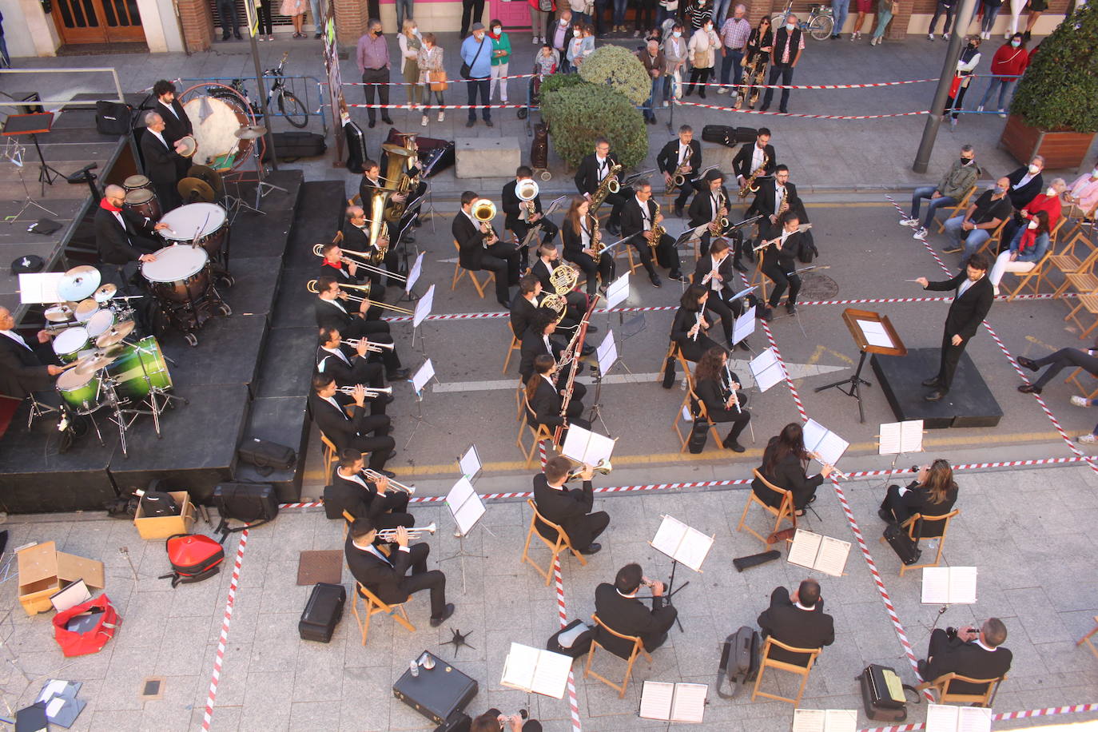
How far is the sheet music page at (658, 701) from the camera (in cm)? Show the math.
Endpoints: (658, 681), (654, 719)
Actual span: about 29.5 cm
Span in the image = sqrt((658 - 654)^2 + (719 - 681)^2) = 38 px
Focal length: about 870 px
Depth = focal length * actual span / span in the image = 870 * 29.5 / 38 = 675.4 cm
